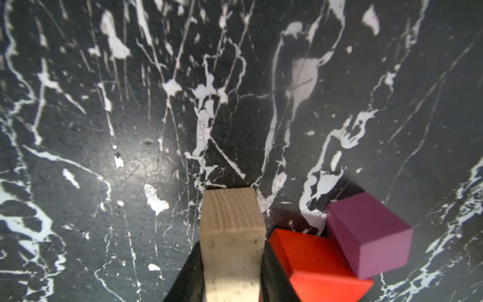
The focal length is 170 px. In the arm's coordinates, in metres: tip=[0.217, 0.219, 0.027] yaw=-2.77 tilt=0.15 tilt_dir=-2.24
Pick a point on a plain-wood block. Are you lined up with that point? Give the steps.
Plain-wood block: pixel (232, 229)
Going straight down, the gripper lands at: (244, 250)
Offset right in the picture ≈ -0.008 m
Offset up in the picture ≈ 0.026 m
Picture right, in the arm's axes = (cos(yaw), sin(yaw)) = (cos(-2.77), sin(-2.77)) = (-0.932, -0.363)
Picture up, in the arm's axes = (-sin(yaw), cos(yaw)) = (0.363, -0.932)
Move = offset right * picture right + offset up * picture up = -0.008 * (-0.932, -0.363) + 0.026 * (0.363, -0.932) = (0.017, -0.021) m
New position = tip + move = (0.217, 0.219) + (0.017, -0.021) = (0.234, 0.198) m
Distance to move = sqrt(0.017^2 + (-0.021)^2) = 0.027 m
Lined up (within 0.02 m)? 0.027 >= 0.02, so no
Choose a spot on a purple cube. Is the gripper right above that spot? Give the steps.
Purple cube: pixel (369, 233)
Going straight down, the gripper lands at: (244, 250)
Offset right in the picture ≈ 0.066 m
Offset up in the picture ≈ 0.012 m
Picture right, in the arm's axes = (cos(yaw), sin(yaw)) = (cos(-2.77), sin(-2.77)) = (-0.932, -0.363)
Picture up, in the arm's axes = (-sin(yaw), cos(yaw)) = (0.363, -0.932)
Move = offset right * picture right + offset up * picture up = 0.066 * (-0.932, -0.363) + 0.012 * (0.363, -0.932) = (-0.057, -0.035) m
New position = tip + move = (0.217, 0.219) + (-0.057, -0.035) = (0.160, 0.184) m
Distance to move = sqrt((-0.057)^2 + (-0.035)^2) = 0.067 m
Lined up (within 0.02 m)? 0.067 >= 0.02, so no
